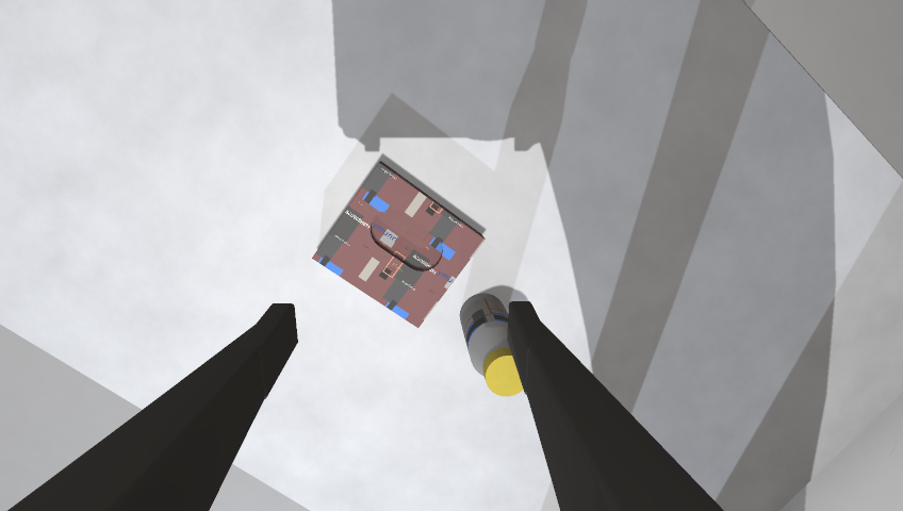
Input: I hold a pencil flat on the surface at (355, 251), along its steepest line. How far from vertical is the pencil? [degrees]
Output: 90
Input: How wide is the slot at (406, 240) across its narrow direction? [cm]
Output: 3.4
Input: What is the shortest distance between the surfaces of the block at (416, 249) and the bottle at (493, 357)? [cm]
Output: 2.6
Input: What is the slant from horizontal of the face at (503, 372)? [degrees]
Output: 0
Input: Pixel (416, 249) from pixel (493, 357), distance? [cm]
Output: 12.1
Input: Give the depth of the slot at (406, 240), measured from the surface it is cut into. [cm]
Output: 0.9
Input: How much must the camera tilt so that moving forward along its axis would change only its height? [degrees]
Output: 14
